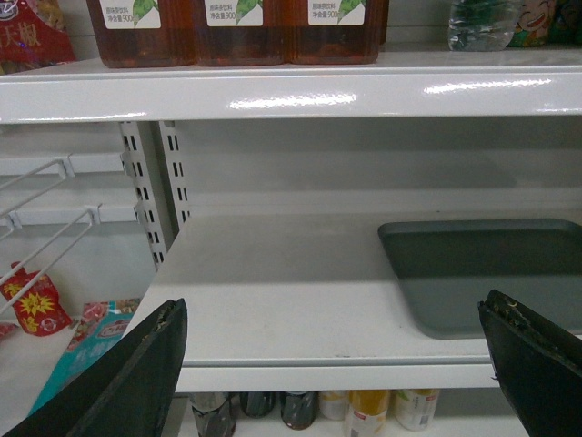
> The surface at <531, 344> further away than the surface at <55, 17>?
no
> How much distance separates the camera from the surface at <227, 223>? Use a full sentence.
Along the camera's viewing axis, the surface at <227, 223> is 26.2 inches out.
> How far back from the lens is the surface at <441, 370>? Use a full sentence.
Judging by eye, the surface at <441, 370> is 15.4 inches from the camera.
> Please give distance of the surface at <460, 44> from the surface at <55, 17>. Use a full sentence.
The Euclidean distance from the surface at <460, 44> to the surface at <55, 17> measures 19.0 inches.
